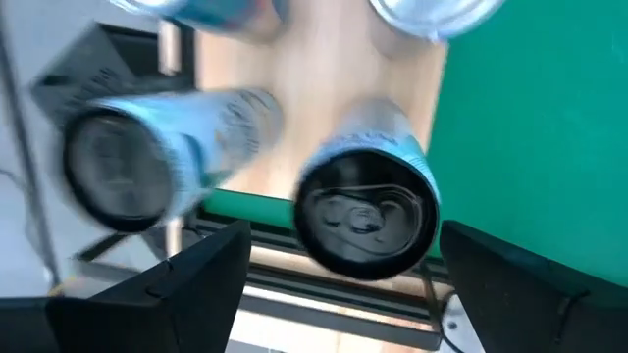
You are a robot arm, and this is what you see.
**At what distance from the camera does the spot at pixel column 202, row 212 appear in cm? Leave out the unit.**
37.5

**Tell me the distance between the spot at pixel column 179, row 282 and the spot at pixel column 2, row 125. In cm, please. Leave out the unit.**
168.9

**The spot at pixel column 2, row 125 and the spot at pixel column 320, row 255: which is further from the camera?**
spot at pixel column 2, row 125

**Please tell me whether the spot at pixel column 158, row 327 or the spot at pixel column 469, row 180 is farther from the camera.**
spot at pixel column 469, row 180

